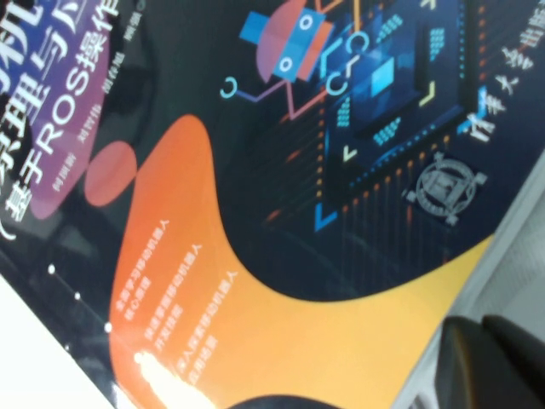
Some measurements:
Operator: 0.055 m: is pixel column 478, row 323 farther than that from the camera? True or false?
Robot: true
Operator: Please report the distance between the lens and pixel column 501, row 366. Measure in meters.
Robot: 0.091 m
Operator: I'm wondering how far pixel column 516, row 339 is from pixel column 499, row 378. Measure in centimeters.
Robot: 1.7 cm
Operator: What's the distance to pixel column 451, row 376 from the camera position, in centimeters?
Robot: 10.7 cm
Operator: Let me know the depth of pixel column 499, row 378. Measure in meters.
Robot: 0.087 m
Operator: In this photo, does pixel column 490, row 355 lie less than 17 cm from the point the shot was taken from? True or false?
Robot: true
